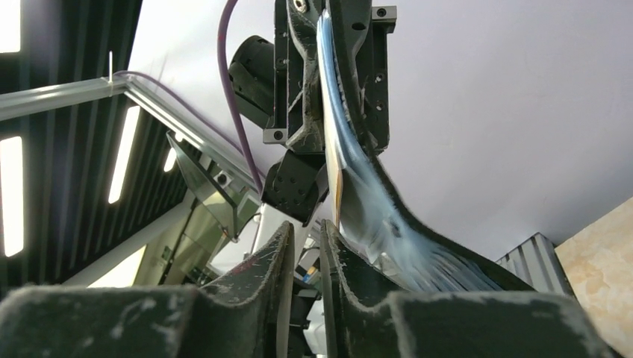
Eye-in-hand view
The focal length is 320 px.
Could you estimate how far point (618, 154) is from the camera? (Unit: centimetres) Around 50 centimetres.
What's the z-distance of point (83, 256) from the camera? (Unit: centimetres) 351 centimetres or so.
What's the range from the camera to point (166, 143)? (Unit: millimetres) Maybe 3616 millimetres.
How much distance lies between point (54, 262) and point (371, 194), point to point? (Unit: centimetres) Straight line: 405 centimetres.
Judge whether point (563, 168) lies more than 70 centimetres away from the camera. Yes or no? no
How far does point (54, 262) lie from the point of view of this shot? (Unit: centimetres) Depth: 312 centimetres.
